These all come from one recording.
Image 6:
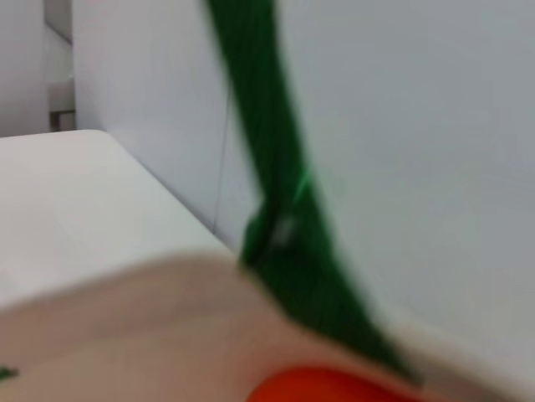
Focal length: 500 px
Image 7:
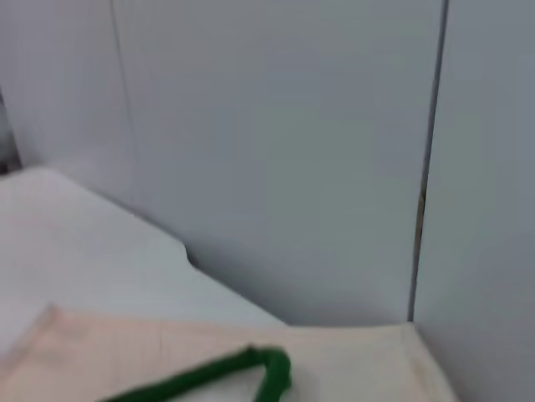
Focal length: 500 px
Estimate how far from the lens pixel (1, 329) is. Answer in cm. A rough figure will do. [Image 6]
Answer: I'd say 37 cm.
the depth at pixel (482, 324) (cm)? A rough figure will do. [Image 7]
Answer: That's 36 cm.
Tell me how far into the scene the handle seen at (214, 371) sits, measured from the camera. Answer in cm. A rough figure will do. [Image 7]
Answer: Close to 41 cm.
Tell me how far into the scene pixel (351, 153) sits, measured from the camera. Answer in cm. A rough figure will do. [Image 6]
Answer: About 35 cm from the camera.
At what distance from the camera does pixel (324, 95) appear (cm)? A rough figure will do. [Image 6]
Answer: Looks like 36 cm.
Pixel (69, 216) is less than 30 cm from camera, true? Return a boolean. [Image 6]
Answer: False
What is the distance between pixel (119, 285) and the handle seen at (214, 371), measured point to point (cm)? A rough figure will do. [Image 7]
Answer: Around 18 cm.
